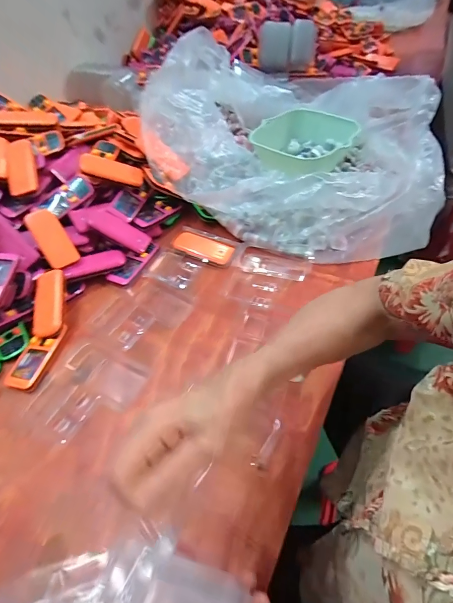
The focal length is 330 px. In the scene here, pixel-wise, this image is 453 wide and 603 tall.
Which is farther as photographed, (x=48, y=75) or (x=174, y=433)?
(x=48, y=75)

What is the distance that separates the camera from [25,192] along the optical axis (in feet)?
1.747

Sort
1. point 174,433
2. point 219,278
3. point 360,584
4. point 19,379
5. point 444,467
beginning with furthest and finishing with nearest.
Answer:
point 219,278 > point 19,379 > point 360,584 > point 444,467 > point 174,433

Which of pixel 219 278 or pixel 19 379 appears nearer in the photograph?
pixel 19 379

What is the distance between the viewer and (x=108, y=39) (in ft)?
3.230

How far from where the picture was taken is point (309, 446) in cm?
38.7

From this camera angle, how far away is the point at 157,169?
1.928ft

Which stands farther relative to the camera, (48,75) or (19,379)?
(48,75)

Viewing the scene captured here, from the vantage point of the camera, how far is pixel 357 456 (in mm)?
500

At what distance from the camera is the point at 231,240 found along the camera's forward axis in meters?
0.584

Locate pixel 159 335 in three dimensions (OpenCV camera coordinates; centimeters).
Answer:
(-9.7, 4.9, 48.7)

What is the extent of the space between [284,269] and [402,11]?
4.642 feet

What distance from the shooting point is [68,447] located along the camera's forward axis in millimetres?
397

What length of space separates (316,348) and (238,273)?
269 millimetres

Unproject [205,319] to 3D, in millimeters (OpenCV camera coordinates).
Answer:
(-31, 27, 501)

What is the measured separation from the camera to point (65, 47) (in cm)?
97.8

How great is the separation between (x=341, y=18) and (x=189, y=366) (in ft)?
4.758

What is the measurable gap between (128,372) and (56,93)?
3.846 feet

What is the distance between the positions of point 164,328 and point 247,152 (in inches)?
14.38

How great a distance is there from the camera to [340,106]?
2.236 feet

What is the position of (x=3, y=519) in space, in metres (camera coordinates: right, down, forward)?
(-0.242, 0.235, 0.369)

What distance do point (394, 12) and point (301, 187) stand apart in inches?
51.76

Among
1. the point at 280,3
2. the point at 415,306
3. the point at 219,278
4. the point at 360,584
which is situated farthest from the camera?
the point at 280,3
